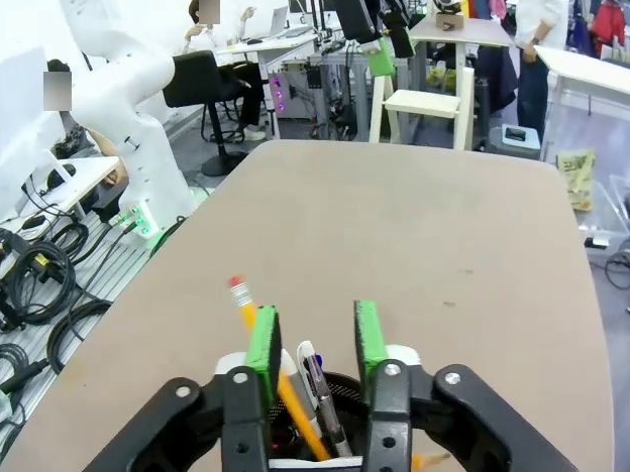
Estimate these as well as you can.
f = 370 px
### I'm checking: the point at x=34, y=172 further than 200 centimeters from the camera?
No

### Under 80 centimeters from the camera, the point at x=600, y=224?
No

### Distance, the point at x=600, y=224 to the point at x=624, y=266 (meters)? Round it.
0.28

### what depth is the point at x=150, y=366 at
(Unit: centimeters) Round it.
35

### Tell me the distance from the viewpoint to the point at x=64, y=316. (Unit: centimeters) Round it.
60

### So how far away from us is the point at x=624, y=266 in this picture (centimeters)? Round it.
137

